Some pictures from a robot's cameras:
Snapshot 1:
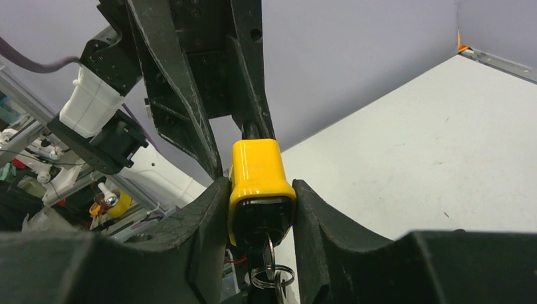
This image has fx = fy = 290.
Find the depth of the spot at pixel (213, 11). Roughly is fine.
approximately 18 cm
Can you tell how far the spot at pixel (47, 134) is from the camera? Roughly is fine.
approximately 88 cm
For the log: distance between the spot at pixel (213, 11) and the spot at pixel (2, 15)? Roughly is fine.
approximately 62 cm
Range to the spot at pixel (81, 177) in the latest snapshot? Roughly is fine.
approximately 128 cm
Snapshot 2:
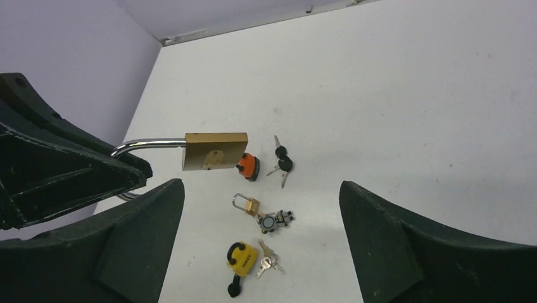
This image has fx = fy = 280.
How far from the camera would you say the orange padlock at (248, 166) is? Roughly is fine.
approximately 51 cm
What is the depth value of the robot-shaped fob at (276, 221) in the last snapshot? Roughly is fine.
approximately 46 cm
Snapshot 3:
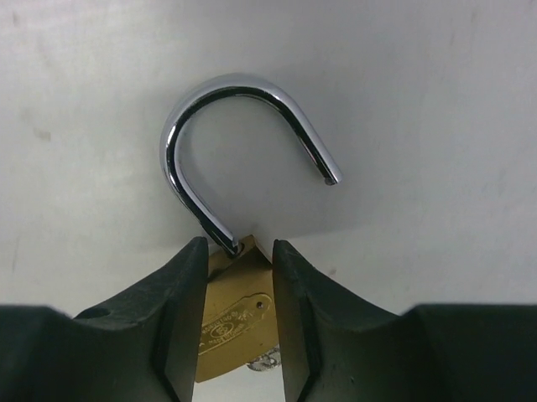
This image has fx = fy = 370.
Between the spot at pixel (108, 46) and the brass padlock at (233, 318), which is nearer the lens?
the spot at pixel (108, 46)
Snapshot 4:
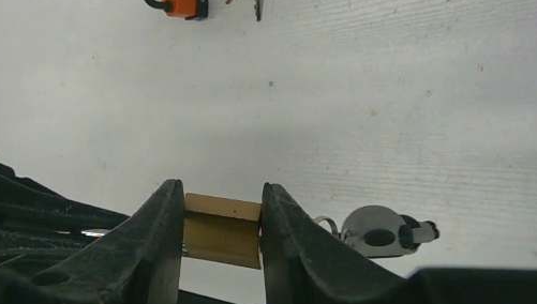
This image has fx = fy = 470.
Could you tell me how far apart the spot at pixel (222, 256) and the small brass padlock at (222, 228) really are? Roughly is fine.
approximately 1 cm
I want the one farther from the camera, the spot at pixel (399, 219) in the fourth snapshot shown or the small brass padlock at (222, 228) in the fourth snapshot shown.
the spot at pixel (399, 219) in the fourth snapshot shown
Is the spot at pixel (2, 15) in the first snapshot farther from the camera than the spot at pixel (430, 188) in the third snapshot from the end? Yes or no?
yes
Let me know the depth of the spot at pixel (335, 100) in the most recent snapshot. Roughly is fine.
approximately 38 cm
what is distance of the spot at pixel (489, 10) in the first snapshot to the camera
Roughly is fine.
approximately 70 cm
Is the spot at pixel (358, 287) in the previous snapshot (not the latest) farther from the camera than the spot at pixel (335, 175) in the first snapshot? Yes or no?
no
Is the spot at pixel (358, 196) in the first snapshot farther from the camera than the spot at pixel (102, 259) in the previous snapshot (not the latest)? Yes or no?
yes
